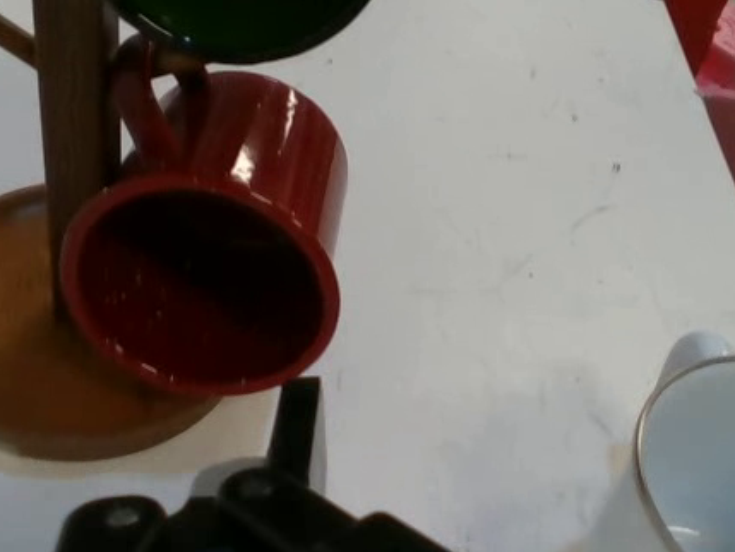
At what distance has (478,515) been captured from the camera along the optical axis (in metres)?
0.420

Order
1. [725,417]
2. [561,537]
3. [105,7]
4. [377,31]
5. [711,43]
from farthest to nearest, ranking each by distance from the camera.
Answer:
1. [711,43]
2. [377,31]
3. [561,537]
4. [725,417]
5. [105,7]

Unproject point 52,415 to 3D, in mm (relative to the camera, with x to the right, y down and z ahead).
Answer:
(-123, 54, 408)

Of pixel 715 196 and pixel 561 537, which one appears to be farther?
pixel 715 196

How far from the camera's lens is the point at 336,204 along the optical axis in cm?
39.3

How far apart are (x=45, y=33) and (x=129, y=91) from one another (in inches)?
1.27

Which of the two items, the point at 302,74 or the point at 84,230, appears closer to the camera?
the point at 84,230

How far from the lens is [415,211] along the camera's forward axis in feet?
1.793

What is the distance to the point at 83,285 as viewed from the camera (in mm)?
376

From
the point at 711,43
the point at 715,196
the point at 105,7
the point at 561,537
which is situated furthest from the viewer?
the point at 711,43

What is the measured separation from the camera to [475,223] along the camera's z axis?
0.545 m

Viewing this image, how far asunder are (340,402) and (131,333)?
0.100 metres

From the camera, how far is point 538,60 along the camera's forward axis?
66.7cm

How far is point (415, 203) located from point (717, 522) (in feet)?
0.735

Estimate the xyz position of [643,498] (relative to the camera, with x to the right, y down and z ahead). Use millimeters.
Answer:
(83, 67, 318)

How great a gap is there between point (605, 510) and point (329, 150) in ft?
0.540

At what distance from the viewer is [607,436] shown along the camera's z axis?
0.457 m

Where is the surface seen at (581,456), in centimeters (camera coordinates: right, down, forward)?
(9.1, 7.7, 44.7)

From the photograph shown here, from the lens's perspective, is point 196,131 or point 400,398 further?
point 400,398

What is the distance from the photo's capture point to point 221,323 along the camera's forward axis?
0.422 m

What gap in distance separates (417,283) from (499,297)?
41 millimetres

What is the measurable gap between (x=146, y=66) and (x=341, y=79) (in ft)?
0.934

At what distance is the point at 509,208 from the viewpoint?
1.830ft
